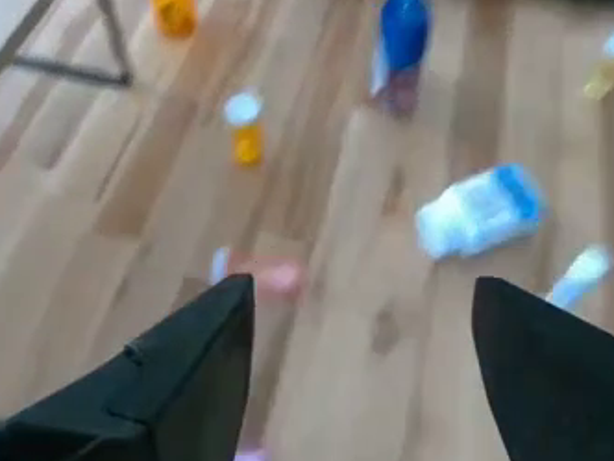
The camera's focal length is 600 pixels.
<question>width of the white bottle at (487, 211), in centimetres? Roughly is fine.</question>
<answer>approx. 5 cm</answer>
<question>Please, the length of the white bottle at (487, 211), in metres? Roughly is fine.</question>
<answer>approx. 0.10 m</answer>
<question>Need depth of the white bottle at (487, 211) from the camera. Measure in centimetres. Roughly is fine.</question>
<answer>approx. 44 cm</answer>
